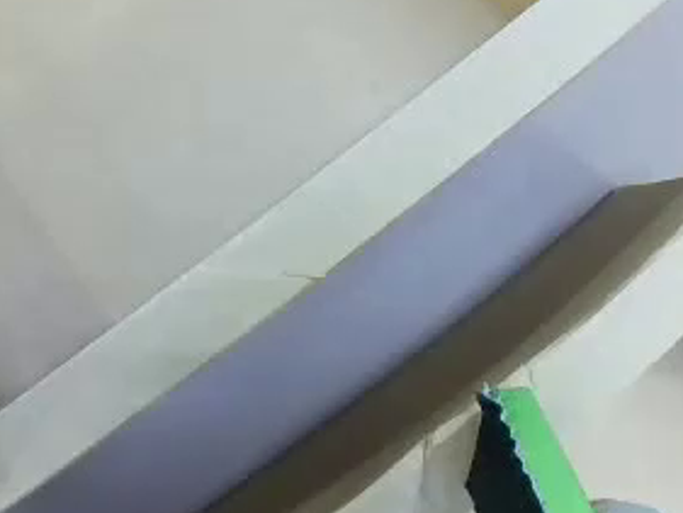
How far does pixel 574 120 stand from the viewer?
24.7cm

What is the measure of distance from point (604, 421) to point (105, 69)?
0.573 ft

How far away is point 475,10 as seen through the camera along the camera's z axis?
246mm

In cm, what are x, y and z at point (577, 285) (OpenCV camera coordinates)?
(5.0, 0.6, 18.2)

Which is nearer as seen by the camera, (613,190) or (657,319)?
(657,319)

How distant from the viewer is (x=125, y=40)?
0.239 metres

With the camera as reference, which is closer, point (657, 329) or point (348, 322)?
point (657, 329)

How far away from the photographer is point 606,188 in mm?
247

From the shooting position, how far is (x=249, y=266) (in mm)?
146

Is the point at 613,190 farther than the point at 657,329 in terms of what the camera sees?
Yes

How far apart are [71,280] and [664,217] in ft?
0.513

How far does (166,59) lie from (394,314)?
0.096m

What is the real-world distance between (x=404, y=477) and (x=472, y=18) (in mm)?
143

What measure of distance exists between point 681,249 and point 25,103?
0.178 meters

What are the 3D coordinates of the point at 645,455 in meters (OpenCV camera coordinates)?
(0.091, 0.058, 0.246)

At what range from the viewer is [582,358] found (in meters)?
0.156

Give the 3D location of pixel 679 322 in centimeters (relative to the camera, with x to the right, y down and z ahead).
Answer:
(6.4, 1.3, 15.9)

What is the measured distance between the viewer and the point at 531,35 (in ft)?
0.499

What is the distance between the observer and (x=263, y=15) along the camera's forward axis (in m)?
0.242

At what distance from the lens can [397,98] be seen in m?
0.245
